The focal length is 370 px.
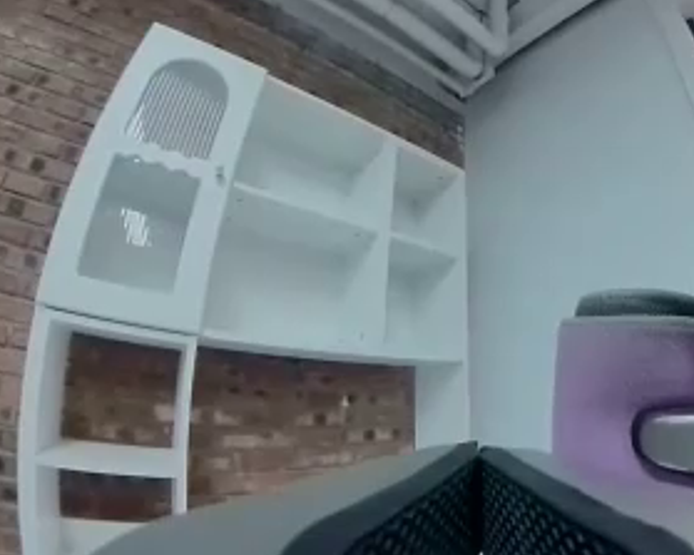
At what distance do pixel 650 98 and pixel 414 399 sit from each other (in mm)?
1356

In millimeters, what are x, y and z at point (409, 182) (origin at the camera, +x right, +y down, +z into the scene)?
(206, -331, 1286)

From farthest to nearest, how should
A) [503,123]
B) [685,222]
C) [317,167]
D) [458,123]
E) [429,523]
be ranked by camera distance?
[458,123] → [503,123] → [317,167] → [685,222] → [429,523]

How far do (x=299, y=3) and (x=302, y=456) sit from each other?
163.8 centimetres

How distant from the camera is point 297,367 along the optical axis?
1.159m

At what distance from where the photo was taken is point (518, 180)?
135.1 cm

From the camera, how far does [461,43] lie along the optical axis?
1490 mm

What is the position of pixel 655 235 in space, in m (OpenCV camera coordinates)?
(0.872, -0.119, 0.830)

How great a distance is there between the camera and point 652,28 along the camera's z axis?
0.889m

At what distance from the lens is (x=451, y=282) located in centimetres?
114.1

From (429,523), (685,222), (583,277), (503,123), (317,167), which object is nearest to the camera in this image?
(429,523)

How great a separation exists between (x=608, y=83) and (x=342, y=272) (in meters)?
1.179

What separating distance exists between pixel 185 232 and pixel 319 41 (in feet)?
3.690

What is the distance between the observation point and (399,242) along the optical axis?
105.6cm

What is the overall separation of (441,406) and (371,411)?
9.67 inches

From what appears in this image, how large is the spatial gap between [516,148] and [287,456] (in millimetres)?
1402

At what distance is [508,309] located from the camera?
1276 millimetres

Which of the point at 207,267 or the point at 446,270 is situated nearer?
the point at 207,267

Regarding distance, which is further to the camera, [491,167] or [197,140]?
[491,167]

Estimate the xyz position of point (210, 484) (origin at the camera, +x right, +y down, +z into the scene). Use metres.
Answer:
(-0.385, 0.533, 0.973)

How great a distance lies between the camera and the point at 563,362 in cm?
17.1

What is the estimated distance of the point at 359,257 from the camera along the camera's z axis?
1.093 meters

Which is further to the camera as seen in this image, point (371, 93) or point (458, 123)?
point (458, 123)
